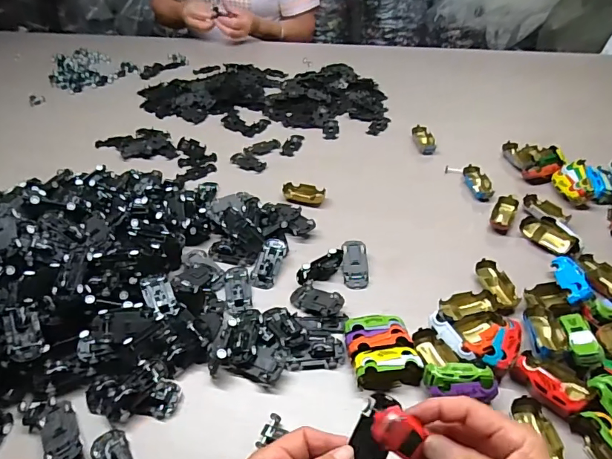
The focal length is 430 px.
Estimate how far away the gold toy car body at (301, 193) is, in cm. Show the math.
Edge pixels: (282, 190), (325, 198)
True span ≈ 6.6 cm
Span in pixels = √((325 - 282)² + (198 - 190)²) = 44 px
Depth = focal length × true span / span in pixels = 430 × 6.6 / 44 = 64.5 cm
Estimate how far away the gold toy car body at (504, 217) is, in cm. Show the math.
Edge pixels: (510, 195), (496, 232)
True span ≈ 5.5 cm
Span in pixels = √((510 - 496)² + (232 - 195)²) = 40 px
Depth = focal length × true span / span in pixels = 430 × 5.5 / 40 = 59.1 cm
